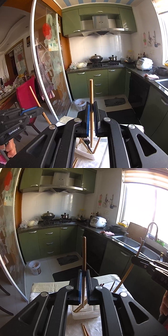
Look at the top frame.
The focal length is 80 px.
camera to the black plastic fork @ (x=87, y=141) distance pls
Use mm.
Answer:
263 mm
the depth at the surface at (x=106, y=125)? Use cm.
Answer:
7.0 cm
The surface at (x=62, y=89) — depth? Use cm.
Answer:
150.6 cm
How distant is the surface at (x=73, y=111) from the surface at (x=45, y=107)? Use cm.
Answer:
86.6 cm
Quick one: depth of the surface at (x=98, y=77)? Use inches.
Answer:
66.5 in
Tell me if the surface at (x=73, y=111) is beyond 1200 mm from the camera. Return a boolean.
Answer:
true
